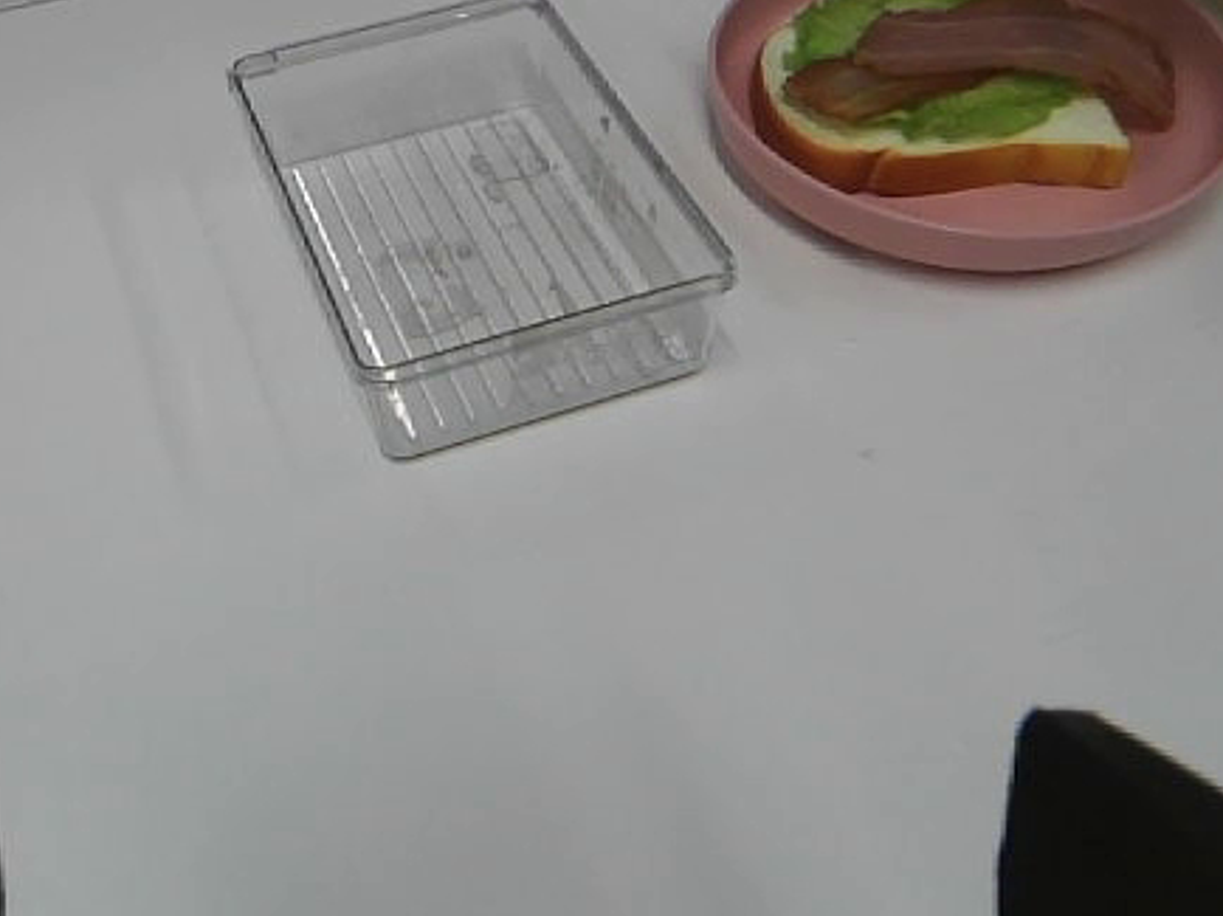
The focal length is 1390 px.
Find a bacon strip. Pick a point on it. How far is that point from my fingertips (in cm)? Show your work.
Where the fingertips would meet: at (490, 819), depth: about 12.1 cm
Bacon strip: at (1018, 23), depth: about 55.9 cm
Forward = object depth - fingertip depth = 55.9 - 12.1 = 43.8 cm
Right of the fingertips: about 21.1 cm
Down from the fingertips: about -20.4 cm
Total distance = sqrt(forward^2 + right^2 + down^2) = sqrt(43.8^2 + 21.1^2 + (-20.4)^2) = 52.7 cm
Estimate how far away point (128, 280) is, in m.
0.539
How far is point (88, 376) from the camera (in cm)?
50.5
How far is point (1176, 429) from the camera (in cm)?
47.0
